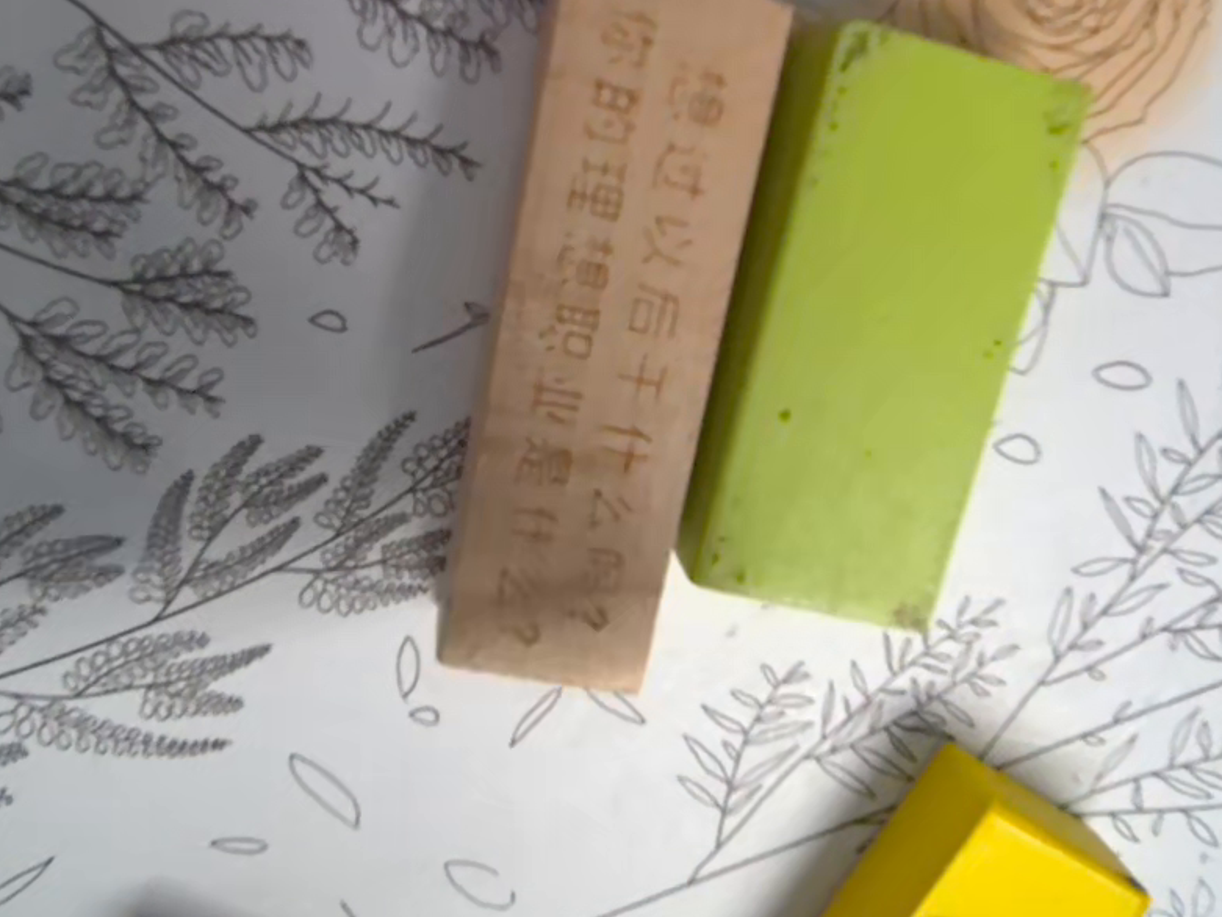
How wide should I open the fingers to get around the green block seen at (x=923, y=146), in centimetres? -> 3.2 centimetres
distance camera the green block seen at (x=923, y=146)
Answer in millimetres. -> 112 millimetres
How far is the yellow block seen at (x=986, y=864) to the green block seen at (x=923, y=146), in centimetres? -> 8.4 centimetres
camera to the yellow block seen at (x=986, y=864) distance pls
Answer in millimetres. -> 132 millimetres
